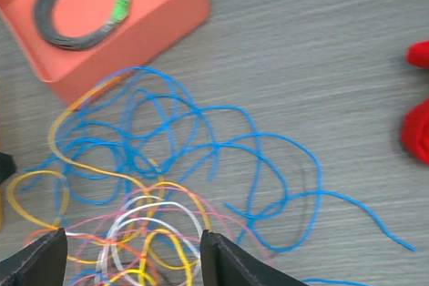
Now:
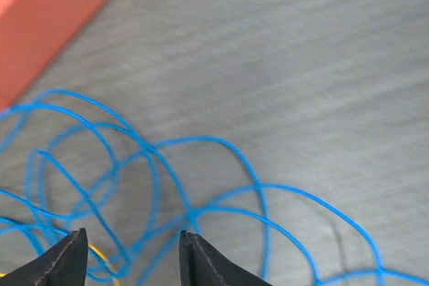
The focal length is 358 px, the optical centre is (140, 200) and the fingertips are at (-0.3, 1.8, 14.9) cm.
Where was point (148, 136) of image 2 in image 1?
[198, 104]
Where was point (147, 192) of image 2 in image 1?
[189, 134]
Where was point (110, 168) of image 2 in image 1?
[170, 120]
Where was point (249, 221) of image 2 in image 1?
[249, 156]
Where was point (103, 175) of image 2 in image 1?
[165, 123]
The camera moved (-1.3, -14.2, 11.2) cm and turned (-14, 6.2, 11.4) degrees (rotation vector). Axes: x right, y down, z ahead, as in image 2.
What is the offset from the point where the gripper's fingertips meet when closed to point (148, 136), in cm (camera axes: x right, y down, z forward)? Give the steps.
Same point in image 1: (198, 104)
Lens distortion: small
With the camera's turn undone = (198, 104) rotated by (14, -6.2, -11.4) degrees = (132, -4)
Disparity in y = -4 - 136 = -140 px
Pixels from centre = -4 - 200 = -204 px
Depth = (focal length * move down - pixels from centre * move ahead) / disparity = (358 * (-14.2) - (-204) * 11.2) / (-140) = (-5083.6 - (-2284.8)) / (-140) = -2798.8 / (-140) = 20.0 cm
Right of the camera = (x - centre x) * depth / focal length = (148 - 140) * 20.0 / 358 = 0.4 cm
Down from the camera = (y - centre y) * depth / focal length = (136 - 200) * 20.0 / 358 = -3.6 cm
From the fingertips = (right, down, depth) - fingertips = (0.4, -3.6, 20.0) - (-0.3, 1.8, 14.9) = (0.7, -5.4, 5.1) cm
Between the fingers? no
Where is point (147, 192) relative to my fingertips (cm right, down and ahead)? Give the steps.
Same point in image 1: (189, 134)
Lens distortion: small
With the camera's turn undone = (189, 134) rotated by (14, -6.2, -11.4) degrees = (128, 33)
Disparity in y = 33 - 192 = -159 px
Pixels from centre = 33 - 200 = -167 px
Depth = (focal length * move down - pixels from centre * move ahead) / disparity = (358 * (-14.2) - (-167) * 11.2) / (-159) = (-5083.6 - (-1870.4)) / (-159) = -3213.2 / (-159) = 20.2 cm
Right of the camera = (x - centre x) * depth / focal length = (147 - 140) * 20.2 / 358 = 0.4 cm
Down from the camera = (y - centre y) * depth / focal length = (192 - 200) * 20.2 / 358 = -0.5 cm
From the fingertips = (right, down, depth) - fingertips = (0.4, -0.5, 20.2) - (-0.3, 1.8, 14.9) = (0.7, -2.3, 5.3) cm
Between the fingers? no
